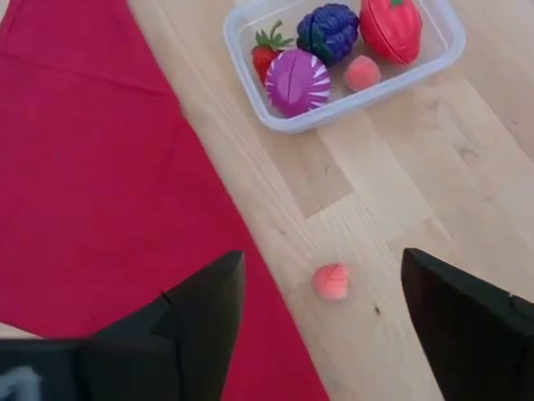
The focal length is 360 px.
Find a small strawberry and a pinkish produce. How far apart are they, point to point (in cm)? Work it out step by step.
Small strawberry: pixel (272, 43), depth ≈ 30.8 cm
Pinkish produce: pixel (297, 76), depth ≈ 28.5 cm
Offset in the image plane ≈ 4.2 cm
Depth offset = 30.8 - 28.5 = 2.3 cm
Total distance = sqrt(offset in the image plane^2 + depth offset^2) = sqrt(4.2^2 + 2.3^2) = 4.8 cm
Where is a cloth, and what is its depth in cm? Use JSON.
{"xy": [83, 213], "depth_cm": 32.0}
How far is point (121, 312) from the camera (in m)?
0.29
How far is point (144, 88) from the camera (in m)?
0.34
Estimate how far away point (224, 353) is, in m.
0.08
